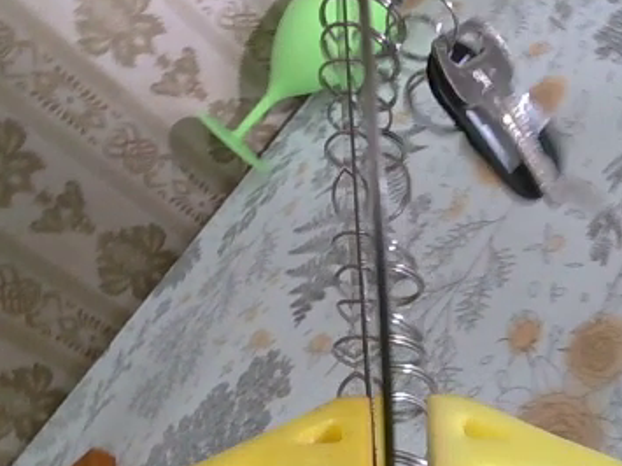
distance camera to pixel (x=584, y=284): 29.5 cm
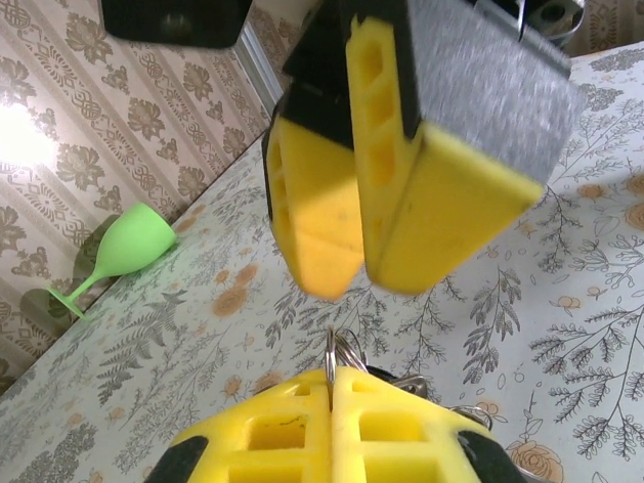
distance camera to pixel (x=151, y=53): 68.4 cm
